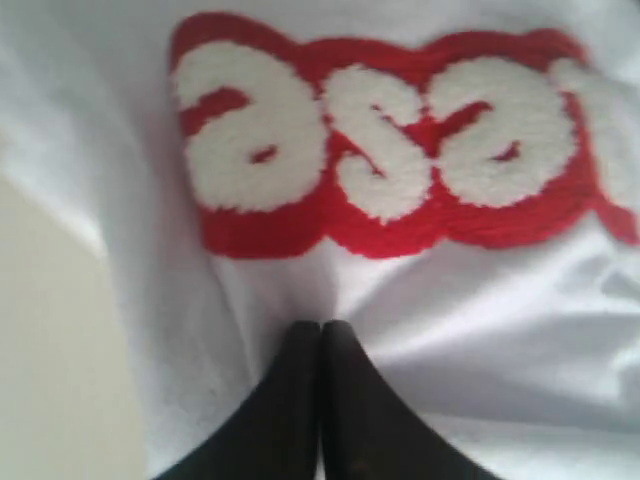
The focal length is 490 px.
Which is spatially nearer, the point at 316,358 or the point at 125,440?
the point at 316,358

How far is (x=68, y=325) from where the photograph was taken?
16.7cm

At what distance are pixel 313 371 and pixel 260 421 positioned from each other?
0.065ft

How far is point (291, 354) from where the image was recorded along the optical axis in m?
0.097

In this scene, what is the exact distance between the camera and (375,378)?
89mm

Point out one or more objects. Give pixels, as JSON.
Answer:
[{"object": "lettering", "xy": [400, 161]}]

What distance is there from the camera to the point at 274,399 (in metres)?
0.082

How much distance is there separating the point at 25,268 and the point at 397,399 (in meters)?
0.139

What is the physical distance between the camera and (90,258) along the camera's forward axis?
16.7cm

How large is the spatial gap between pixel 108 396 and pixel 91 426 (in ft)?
0.036

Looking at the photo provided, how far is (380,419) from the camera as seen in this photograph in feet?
0.249

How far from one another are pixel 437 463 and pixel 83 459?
0.145m

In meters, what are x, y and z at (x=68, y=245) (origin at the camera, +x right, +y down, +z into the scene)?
(-0.084, 0.008, 0.167)

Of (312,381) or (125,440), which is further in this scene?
(125,440)

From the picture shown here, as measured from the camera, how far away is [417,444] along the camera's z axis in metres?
0.069

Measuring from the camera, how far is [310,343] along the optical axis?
103 millimetres

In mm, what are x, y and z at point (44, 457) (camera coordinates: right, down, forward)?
(-91, 78, 164)
